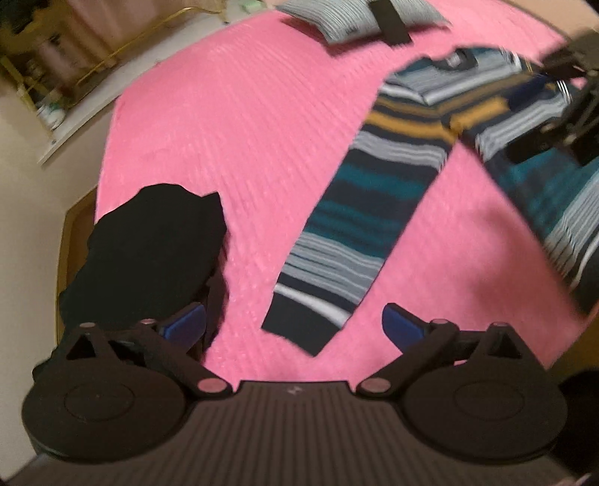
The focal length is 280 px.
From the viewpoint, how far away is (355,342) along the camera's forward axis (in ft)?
1.096

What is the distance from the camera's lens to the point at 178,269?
0.366 m

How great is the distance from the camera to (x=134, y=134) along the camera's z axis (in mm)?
685

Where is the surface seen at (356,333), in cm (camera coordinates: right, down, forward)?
(7.5, 11.5, 33.9)

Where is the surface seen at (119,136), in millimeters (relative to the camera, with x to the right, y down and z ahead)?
(-569, -343, 714)

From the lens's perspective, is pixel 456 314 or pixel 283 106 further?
pixel 283 106

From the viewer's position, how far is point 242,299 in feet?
1.291

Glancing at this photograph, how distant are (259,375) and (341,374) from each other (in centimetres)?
10.8

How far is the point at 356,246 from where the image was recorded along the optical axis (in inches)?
15.03

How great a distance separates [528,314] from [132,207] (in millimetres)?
661

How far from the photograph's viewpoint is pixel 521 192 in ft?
1.123

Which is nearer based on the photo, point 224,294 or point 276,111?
point 224,294

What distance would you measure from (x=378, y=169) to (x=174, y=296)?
35.8 centimetres

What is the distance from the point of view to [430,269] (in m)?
0.350

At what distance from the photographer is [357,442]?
46 millimetres

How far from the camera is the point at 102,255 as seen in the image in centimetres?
39.7

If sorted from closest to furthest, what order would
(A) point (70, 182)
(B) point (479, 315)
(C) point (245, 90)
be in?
(B) point (479, 315)
(C) point (245, 90)
(A) point (70, 182)

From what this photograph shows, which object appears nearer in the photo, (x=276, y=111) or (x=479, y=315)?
(x=479, y=315)

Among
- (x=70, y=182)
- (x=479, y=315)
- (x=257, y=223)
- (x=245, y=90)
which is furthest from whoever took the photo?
(x=70, y=182)

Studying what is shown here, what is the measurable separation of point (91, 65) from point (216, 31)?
1308 millimetres

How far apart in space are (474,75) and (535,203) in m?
0.359

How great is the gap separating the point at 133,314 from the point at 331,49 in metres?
0.775

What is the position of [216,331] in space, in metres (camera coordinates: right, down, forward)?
(-0.117, 0.127, 0.379)
